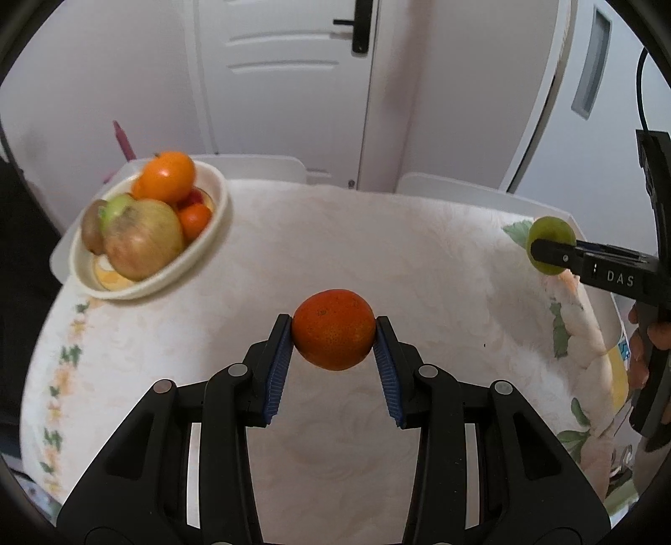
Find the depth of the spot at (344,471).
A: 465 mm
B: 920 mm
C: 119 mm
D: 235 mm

C

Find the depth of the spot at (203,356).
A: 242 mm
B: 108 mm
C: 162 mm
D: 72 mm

C

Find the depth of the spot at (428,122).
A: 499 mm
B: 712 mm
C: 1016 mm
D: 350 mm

B

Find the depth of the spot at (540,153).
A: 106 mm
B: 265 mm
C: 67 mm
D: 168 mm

B

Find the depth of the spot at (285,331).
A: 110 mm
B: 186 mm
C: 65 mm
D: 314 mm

A

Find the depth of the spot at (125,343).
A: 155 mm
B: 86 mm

A

